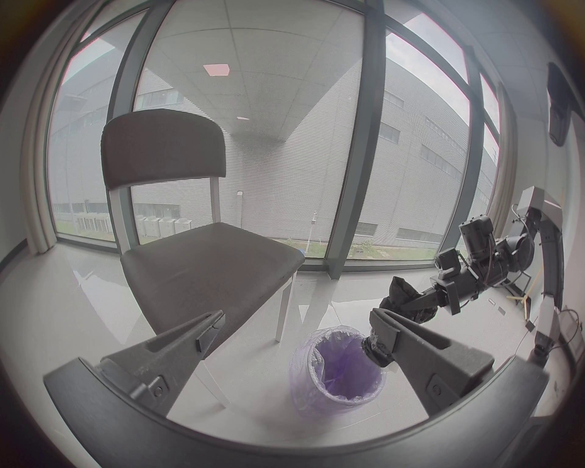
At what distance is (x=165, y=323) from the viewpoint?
192 mm

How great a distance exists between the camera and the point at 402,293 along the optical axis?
0.771ft

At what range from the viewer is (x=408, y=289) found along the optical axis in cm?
23.0
